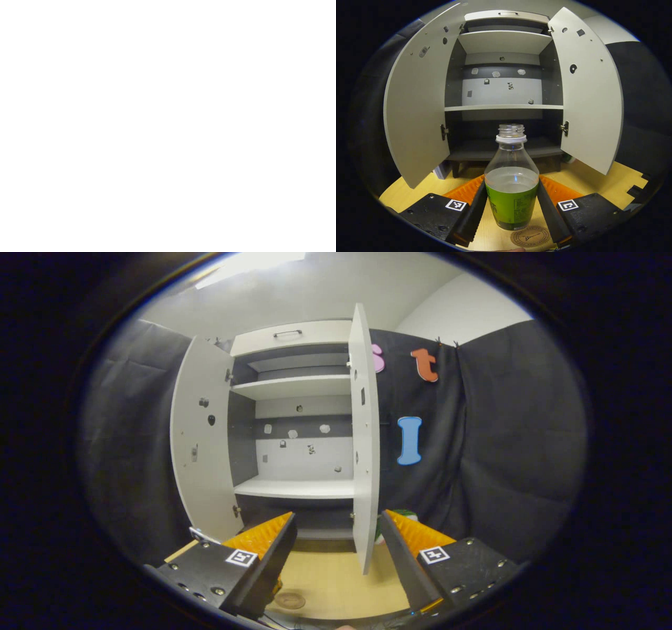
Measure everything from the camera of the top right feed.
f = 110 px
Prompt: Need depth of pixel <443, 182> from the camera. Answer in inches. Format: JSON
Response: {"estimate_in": 14.5}

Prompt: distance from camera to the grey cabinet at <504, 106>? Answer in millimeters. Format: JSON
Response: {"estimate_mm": 368}

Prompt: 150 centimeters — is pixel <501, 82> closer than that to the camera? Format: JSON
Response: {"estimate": true}

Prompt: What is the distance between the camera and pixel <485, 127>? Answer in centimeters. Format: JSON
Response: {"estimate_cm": 63.3}

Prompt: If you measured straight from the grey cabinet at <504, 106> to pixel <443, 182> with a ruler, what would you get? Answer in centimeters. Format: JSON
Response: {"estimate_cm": 43.2}

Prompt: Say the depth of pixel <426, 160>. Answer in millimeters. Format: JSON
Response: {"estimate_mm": 233}

